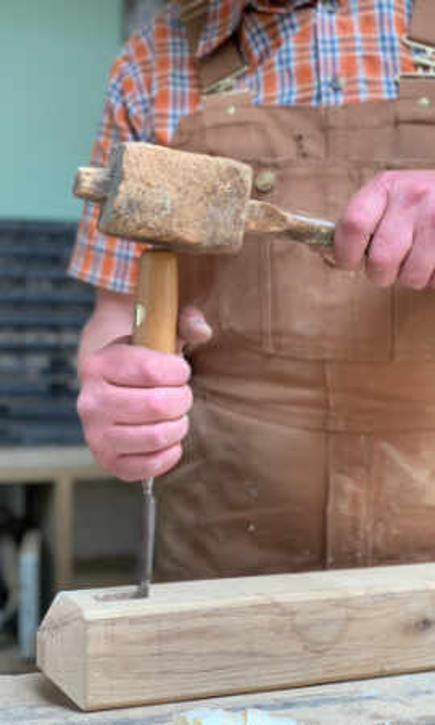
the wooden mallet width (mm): 126
